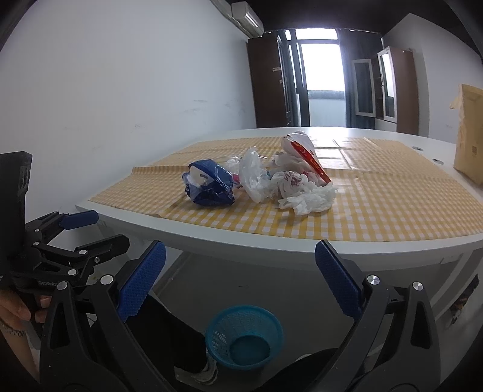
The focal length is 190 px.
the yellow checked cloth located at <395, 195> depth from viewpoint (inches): 11.1
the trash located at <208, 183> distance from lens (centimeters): 34.4
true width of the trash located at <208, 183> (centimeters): 9.2
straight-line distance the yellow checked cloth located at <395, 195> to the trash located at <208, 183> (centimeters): 38.2
